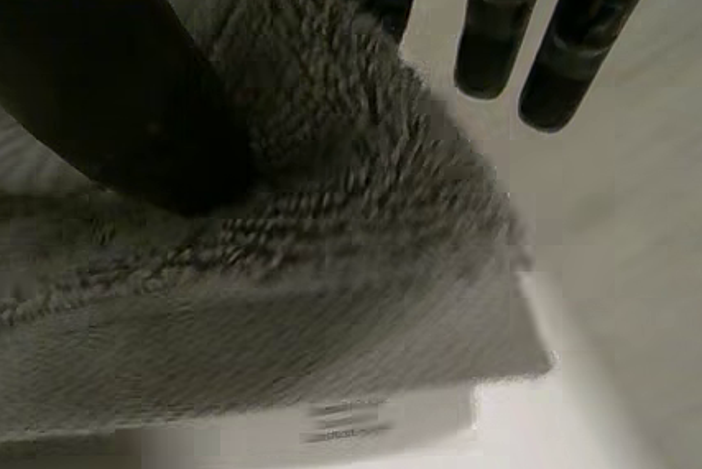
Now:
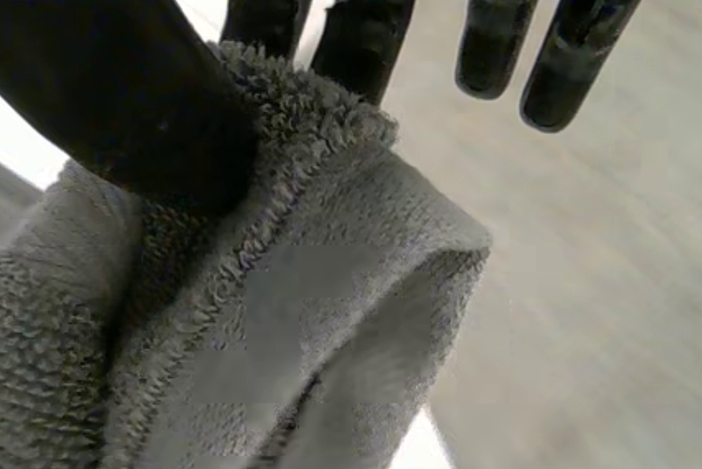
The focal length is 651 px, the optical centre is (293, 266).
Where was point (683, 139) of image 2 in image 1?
out of view
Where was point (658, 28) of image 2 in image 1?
out of view
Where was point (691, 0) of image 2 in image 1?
out of view
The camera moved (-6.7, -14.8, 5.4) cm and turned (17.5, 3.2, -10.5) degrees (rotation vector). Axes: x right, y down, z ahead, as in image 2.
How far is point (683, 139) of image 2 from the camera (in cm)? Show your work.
Match in image 1: out of view, so can't triangulate
Depth ≈ 58.4 cm
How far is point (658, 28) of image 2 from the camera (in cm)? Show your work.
Match in image 1: out of view, so can't triangulate
Depth ≈ 62.7 cm
